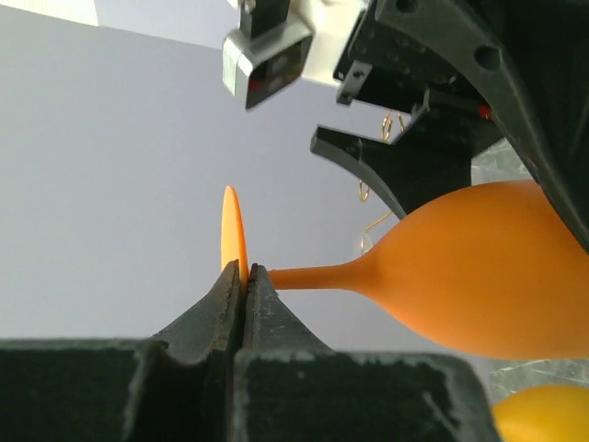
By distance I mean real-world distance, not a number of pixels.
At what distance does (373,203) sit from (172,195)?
0.41 m

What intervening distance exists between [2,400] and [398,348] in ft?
2.62

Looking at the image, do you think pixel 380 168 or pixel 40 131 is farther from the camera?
pixel 40 131

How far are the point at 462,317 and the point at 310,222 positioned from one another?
65.0 cm

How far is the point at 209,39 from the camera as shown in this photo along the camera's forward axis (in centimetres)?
86.1

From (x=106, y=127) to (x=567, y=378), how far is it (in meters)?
0.90

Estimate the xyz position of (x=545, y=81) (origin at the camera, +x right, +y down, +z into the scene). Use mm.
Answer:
(89, -49, 147)

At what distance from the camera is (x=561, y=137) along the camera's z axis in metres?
0.14

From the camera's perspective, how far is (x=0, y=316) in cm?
61.6

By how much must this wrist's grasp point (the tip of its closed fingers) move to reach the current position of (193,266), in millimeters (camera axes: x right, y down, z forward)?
(-168, 65, 570)

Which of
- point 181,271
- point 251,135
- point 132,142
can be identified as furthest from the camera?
point 251,135

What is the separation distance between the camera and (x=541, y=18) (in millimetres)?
146

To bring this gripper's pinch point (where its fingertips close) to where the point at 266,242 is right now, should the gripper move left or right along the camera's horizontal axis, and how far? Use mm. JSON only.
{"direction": "left", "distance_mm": 38}

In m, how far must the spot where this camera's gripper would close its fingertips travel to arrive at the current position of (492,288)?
0.09

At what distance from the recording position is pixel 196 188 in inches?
30.25

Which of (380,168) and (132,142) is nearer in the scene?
(380,168)

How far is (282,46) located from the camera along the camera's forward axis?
0.20m

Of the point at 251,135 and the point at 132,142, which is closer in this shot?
the point at 132,142

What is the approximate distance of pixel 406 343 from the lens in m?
0.77

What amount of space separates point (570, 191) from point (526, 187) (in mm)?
27

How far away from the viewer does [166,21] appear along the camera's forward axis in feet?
2.71

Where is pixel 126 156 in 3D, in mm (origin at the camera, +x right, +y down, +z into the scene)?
(-329, -127, 756)

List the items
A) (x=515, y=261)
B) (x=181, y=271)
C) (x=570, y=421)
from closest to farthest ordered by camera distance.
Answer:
(x=515, y=261) < (x=570, y=421) < (x=181, y=271)

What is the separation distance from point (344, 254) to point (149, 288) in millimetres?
375

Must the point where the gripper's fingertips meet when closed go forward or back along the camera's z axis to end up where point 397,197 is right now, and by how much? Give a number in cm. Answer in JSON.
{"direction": "forward", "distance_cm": 8.7}

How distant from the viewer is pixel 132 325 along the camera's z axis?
66.1cm

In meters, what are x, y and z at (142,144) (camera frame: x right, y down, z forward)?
(-0.304, -0.153, 0.771)
